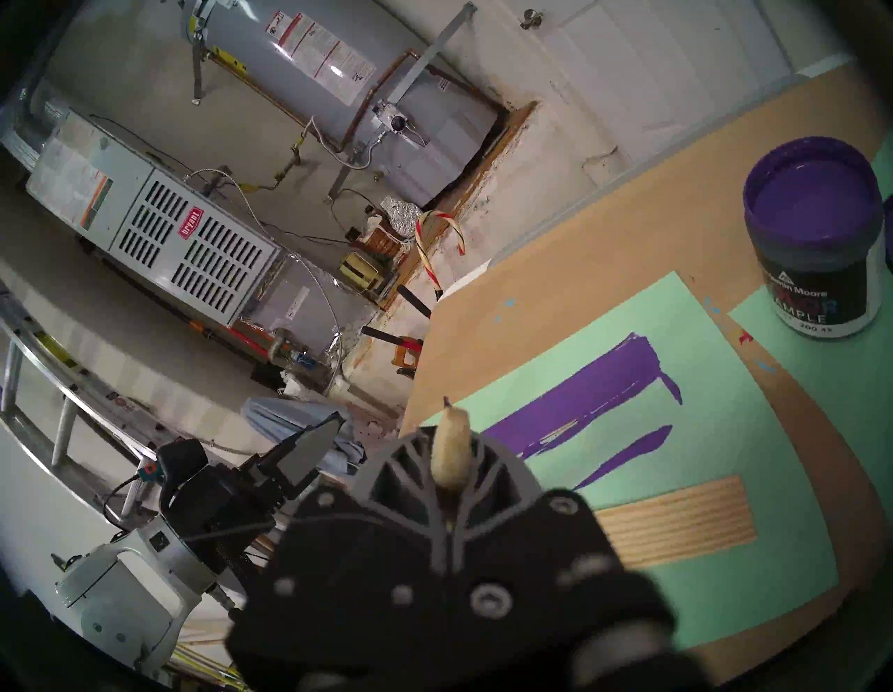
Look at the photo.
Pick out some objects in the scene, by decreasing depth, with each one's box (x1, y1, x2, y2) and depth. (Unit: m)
- gray water heater: [183, 0, 497, 206], 1.186 m
- blue cloth: [241, 397, 366, 479], 1.033 m
- white door: [504, 0, 791, 162], 0.943 m
- green paper sheet: [456, 273, 837, 647], 0.158 m
- wooden strip: [594, 475, 757, 569], 0.139 m

